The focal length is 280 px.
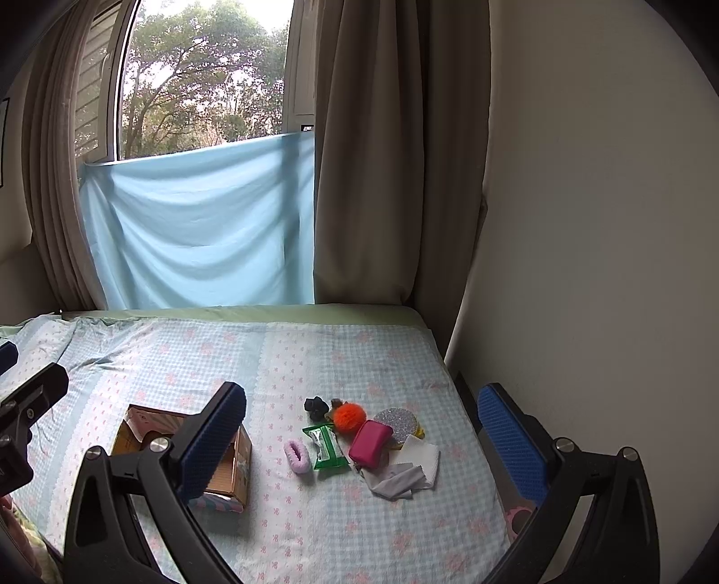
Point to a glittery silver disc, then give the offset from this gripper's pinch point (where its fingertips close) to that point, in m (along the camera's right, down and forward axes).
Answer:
(396, 421), offset (0.084, 0.227, 0.455)

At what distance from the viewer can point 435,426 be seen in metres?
0.581

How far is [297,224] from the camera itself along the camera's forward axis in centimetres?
104.8

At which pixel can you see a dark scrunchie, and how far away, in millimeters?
(316, 407), 581 millimeters

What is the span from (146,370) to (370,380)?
0.681 meters

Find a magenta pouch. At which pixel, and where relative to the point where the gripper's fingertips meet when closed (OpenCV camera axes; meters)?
[371, 443], offset (0.024, 0.235, 0.367)

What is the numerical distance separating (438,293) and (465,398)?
1.301 feet

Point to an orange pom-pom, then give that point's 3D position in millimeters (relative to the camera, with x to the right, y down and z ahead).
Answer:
(349, 413), at (-19, 229, 553)

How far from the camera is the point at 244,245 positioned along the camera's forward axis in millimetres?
1054

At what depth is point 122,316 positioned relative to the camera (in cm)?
82.6

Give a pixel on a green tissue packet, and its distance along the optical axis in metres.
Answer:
(329,447), 0.499 metres

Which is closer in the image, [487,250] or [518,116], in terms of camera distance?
[518,116]

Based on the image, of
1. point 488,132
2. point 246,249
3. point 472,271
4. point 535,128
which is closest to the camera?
point 535,128

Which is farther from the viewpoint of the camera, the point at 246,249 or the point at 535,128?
the point at 246,249

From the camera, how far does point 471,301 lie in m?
0.905

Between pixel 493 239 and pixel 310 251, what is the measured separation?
2.327 feet

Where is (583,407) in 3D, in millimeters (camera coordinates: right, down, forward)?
(460, 207, 393)

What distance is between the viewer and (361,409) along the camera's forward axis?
0.568 meters

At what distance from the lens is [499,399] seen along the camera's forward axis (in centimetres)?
9.6

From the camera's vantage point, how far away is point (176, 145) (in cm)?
82.8

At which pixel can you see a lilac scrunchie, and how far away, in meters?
(297, 455), 0.484 meters

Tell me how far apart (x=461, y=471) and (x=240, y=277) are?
1083mm

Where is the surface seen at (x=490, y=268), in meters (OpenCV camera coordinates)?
(0.407, -0.114, 0.781)
